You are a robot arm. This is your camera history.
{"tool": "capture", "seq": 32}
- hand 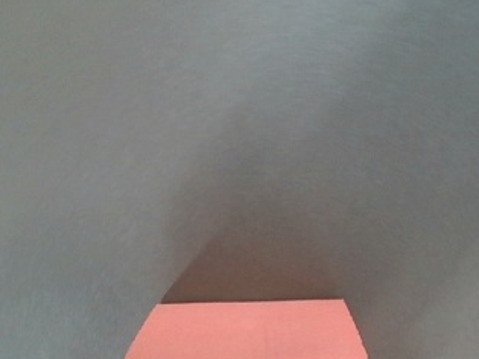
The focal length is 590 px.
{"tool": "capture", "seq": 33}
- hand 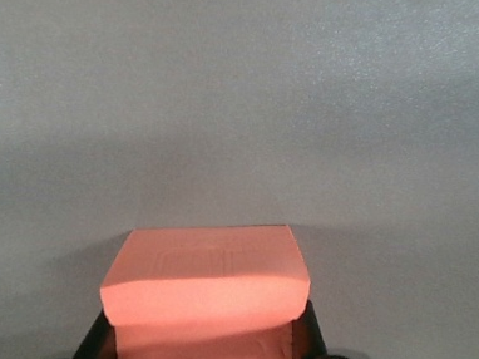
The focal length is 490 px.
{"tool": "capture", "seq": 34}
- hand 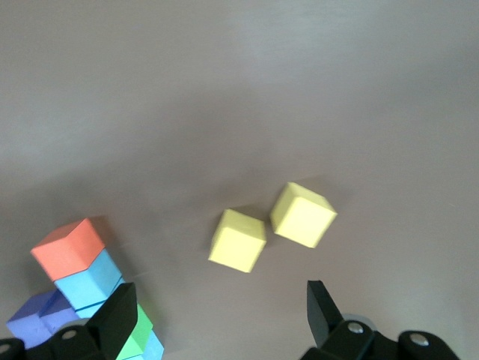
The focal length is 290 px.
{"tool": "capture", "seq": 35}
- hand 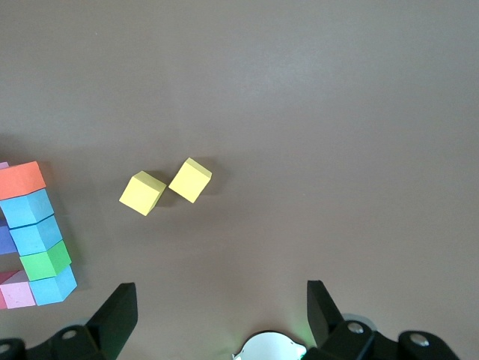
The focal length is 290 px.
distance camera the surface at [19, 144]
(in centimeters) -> Its depth is about 61.7 cm.
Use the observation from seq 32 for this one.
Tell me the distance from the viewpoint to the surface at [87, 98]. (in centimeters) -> Around 19.4 cm.
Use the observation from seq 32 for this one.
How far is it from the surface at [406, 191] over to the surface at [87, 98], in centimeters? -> Best guess: 10.8 cm.
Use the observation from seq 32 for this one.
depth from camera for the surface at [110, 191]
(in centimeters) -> Looks like 19.6 cm.
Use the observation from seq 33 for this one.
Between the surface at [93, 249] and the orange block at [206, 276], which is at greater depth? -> Looks like the surface at [93, 249].
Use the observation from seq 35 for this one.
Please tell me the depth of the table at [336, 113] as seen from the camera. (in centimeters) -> That's 60.4 cm.
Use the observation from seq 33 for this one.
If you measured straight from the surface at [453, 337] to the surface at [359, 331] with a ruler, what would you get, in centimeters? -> Best guess: 4.1 cm.
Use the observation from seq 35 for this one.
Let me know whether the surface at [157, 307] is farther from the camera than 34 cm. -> yes
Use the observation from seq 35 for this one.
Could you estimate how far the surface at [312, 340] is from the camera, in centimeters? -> Somewhere near 73.7 cm.
